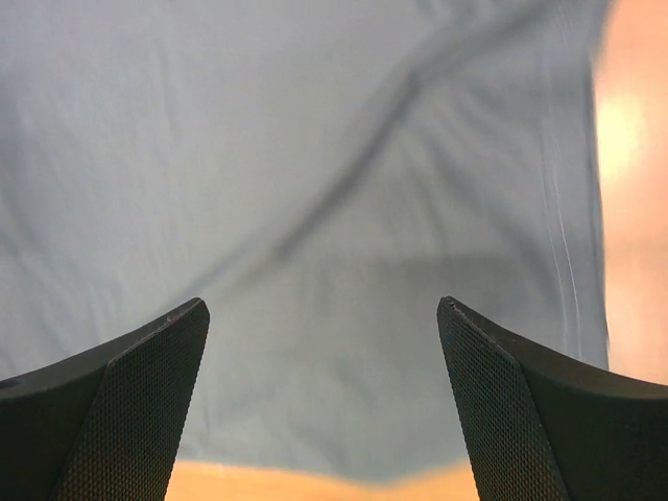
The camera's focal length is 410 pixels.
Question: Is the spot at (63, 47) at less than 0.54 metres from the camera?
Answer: Yes

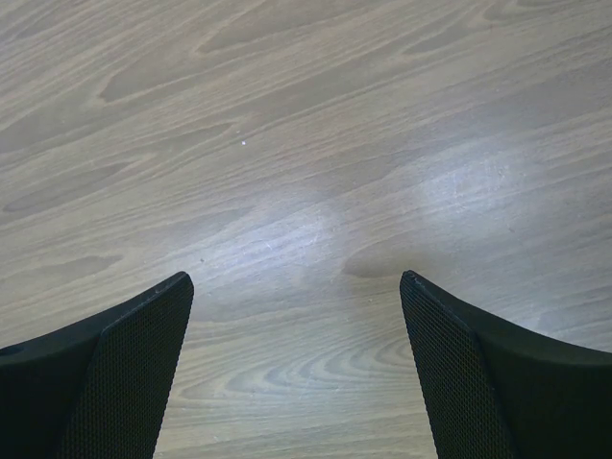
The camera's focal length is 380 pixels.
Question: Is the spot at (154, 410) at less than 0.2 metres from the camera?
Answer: Yes

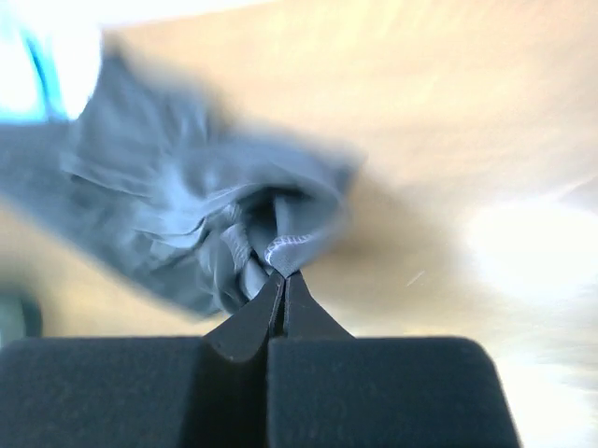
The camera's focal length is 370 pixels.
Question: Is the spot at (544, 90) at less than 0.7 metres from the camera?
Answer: Yes

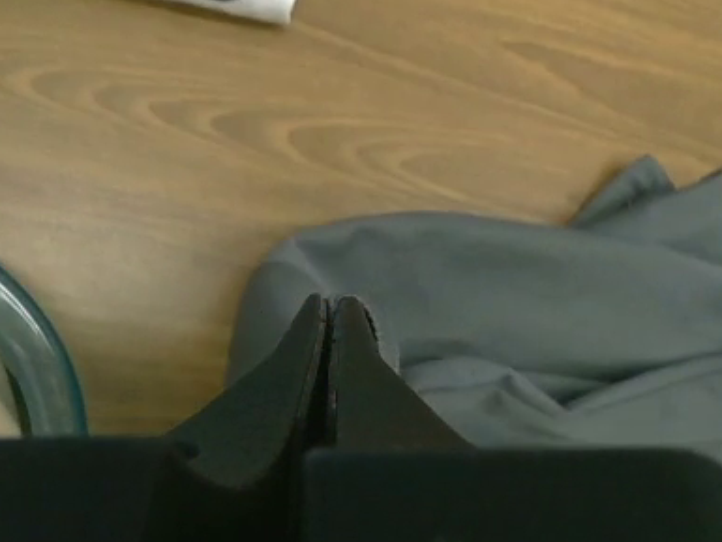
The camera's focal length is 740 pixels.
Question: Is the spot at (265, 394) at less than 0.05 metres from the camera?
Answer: No

